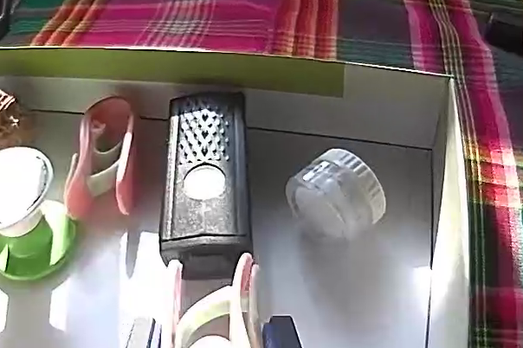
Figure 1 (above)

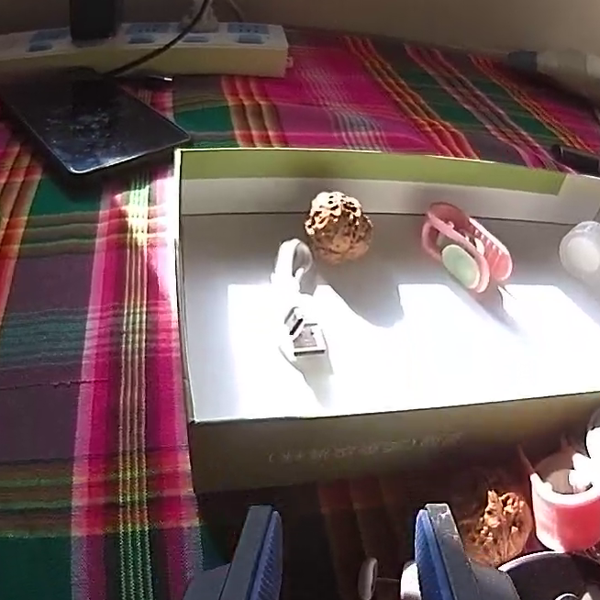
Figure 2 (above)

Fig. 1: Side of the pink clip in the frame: left.
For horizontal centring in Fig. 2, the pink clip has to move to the left.
